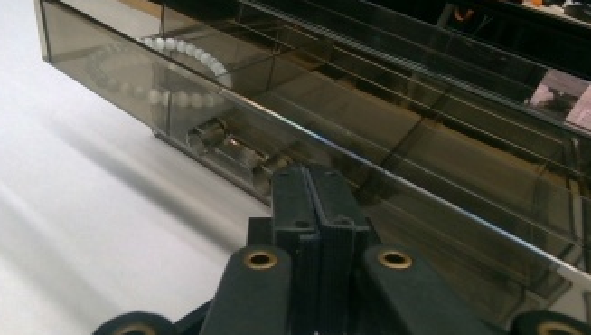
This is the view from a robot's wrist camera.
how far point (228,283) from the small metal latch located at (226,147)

7.8cm.

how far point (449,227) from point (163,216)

15.1cm.

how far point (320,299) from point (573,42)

117.4cm.

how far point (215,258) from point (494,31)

182.2cm.

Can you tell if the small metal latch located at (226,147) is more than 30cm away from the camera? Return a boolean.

False

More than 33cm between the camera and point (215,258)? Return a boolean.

False

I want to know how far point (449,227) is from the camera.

9.7cm.

